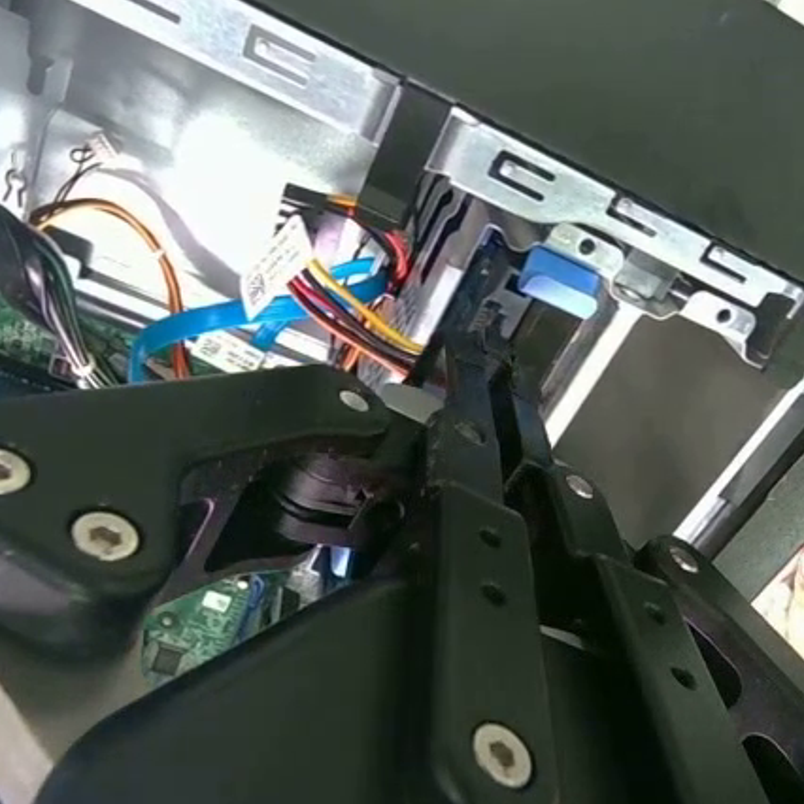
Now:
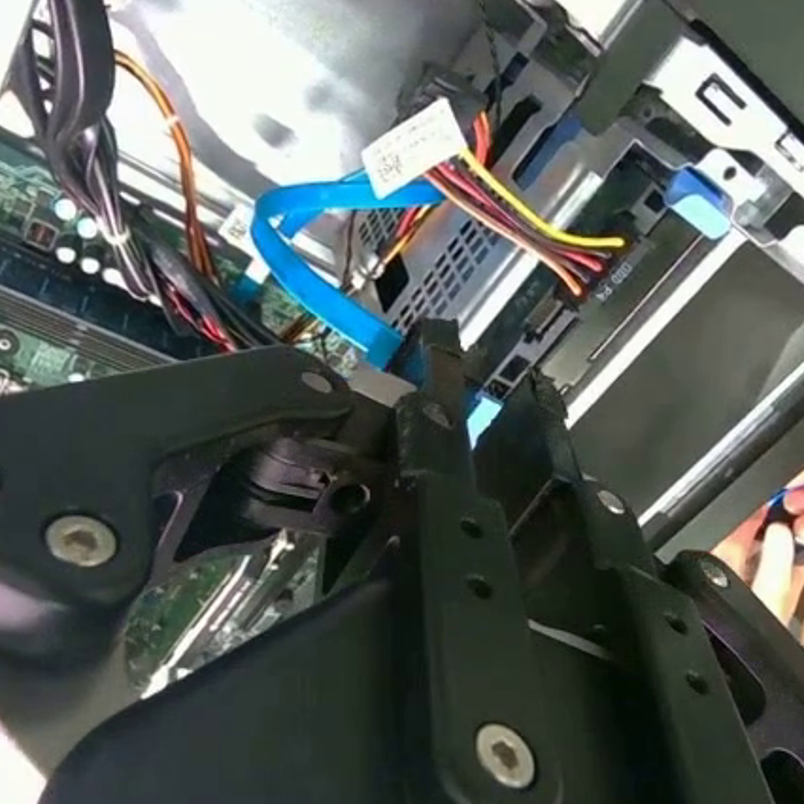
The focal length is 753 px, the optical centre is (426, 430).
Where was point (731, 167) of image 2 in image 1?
[586, 239]
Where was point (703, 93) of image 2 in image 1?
[498, 172]
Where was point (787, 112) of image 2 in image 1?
[602, 178]
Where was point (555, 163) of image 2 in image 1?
[440, 258]
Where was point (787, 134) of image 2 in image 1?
[619, 200]
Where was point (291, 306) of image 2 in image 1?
hidden
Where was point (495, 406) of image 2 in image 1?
hidden
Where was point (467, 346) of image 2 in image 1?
hidden
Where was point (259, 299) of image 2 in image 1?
hidden
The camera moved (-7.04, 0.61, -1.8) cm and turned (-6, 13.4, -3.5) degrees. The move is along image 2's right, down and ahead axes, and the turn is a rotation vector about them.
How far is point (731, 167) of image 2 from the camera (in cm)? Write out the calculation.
Match in image 1: (586, 239)
Lens distortion: small
Without the rotation = (586, 239) rotated by (6, -13.4, 3.5) degrees = (424, 163)
Parallax in x = 424 - 731 = -307 px
Pixels from centre = 424 - 426 = -2 px
Depth = (focal length * move right - pixels from centre * move ahead) / parallax = (753 * (-7.04) - (-2) * (-1.8)) / (-307) = (-5301.12 - 3.6) / (-307) = -5304.72 / (-307) = 17.3 cm
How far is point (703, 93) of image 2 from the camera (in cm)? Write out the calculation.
Match in image 1: (498, 172)
Lens distortion: small
Without the rotation = (498, 172) rotated by (6, -13.4, 3.5) degrees = (339, 79)
Parallax in x = 339 - 703 = -364 px
Pixels from centre = 339 - 426 = -87 px
Depth = (focal length * move right - pixels from centre * move ahead) / parallax = (753 * (-7.04) - (-87) * (-1.8)) / (-364) = (-5301.12 - 156.6) / (-364) = -5457.72 / (-364) = 15.0 cm
